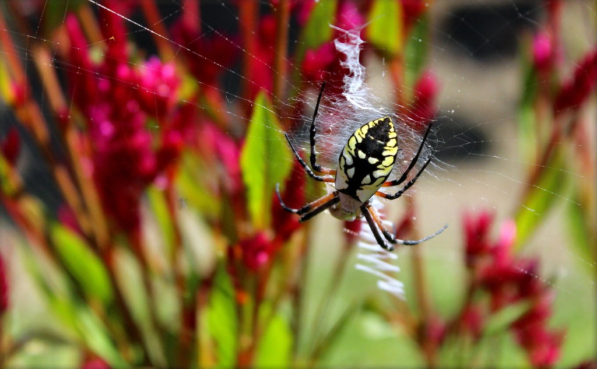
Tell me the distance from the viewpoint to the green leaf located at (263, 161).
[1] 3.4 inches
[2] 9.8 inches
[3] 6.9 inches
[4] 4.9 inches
2
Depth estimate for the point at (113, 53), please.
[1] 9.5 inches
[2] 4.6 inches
1
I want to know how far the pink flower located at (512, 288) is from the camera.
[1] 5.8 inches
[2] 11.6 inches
2
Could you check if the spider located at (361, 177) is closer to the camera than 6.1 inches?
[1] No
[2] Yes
1
